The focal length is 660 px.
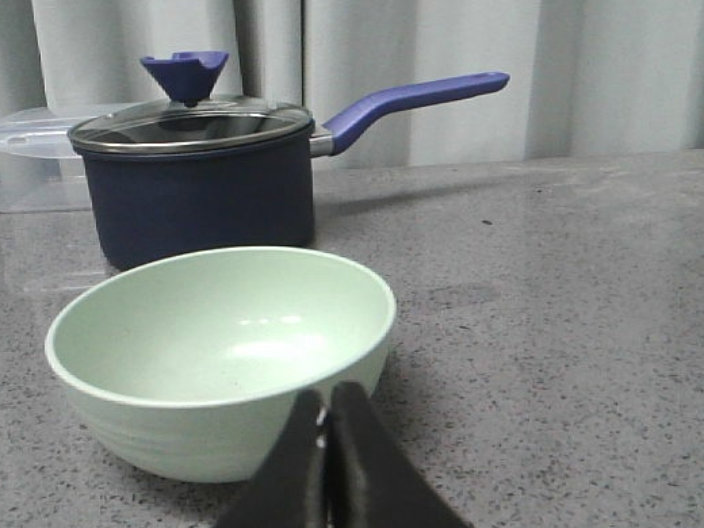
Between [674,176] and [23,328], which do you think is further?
[674,176]

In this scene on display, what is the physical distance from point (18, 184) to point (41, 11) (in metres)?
0.19

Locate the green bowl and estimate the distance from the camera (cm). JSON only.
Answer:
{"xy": [218, 351], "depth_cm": 32.0}

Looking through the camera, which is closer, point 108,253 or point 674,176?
point 108,253

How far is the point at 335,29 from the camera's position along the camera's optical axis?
64.0 centimetres

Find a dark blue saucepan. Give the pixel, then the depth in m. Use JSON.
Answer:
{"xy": [194, 176], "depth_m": 0.410}

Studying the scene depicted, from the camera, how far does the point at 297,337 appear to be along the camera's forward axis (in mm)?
321

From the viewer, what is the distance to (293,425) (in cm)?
9.7

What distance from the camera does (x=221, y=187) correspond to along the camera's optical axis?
0.42m

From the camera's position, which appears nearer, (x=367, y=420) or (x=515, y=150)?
(x=367, y=420)

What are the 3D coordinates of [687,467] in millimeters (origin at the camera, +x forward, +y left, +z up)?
(254, -123, -75)

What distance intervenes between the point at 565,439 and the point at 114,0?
0.60 meters

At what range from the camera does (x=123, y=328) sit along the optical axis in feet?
0.98

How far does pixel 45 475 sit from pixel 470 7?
561 millimetres

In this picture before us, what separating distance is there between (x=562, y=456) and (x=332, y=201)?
37.1 cm

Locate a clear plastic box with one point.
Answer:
(22,157)

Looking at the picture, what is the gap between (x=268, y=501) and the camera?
0.08 m

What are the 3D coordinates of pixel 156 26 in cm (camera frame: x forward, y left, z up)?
(65.7, 19.5, 23.7)

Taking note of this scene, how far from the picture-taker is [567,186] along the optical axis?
0.60 m

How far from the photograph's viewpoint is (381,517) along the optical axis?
0.07m
